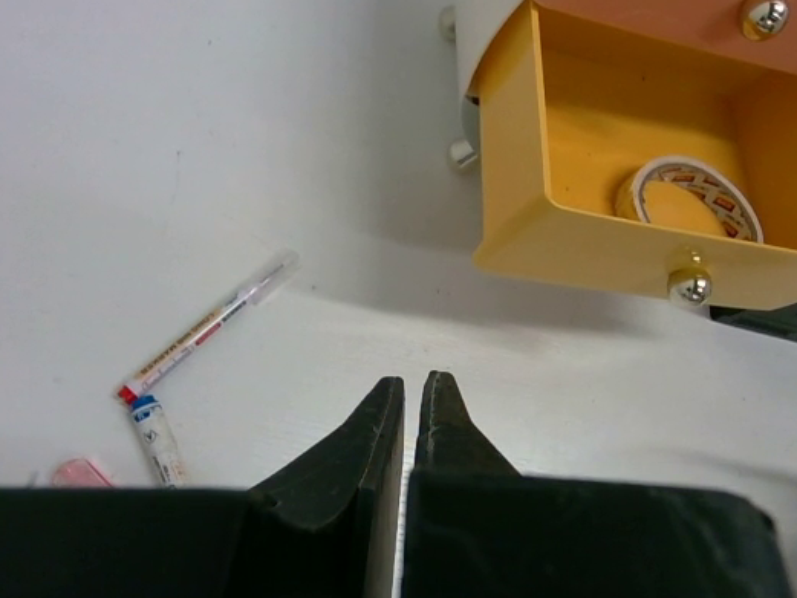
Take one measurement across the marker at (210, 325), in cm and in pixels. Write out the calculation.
Actual span ≈ 13.5 cm
Endpoints: (122, 400), (296, 255)
Span in the image = √((296 - 122)² + (400 - 255)²) = 226 px
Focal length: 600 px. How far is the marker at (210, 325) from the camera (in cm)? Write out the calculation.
Depth = focal length × actual span / span in the image = 600 × 13.5 / 226 = 35.8 cm
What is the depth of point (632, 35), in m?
0.371
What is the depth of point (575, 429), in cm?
42.1
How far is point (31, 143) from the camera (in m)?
0.358
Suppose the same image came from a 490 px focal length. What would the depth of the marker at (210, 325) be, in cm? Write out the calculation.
Depth = focal length × actual span / span in the image = 490 × 13.5 / 226 = 29.3 cm
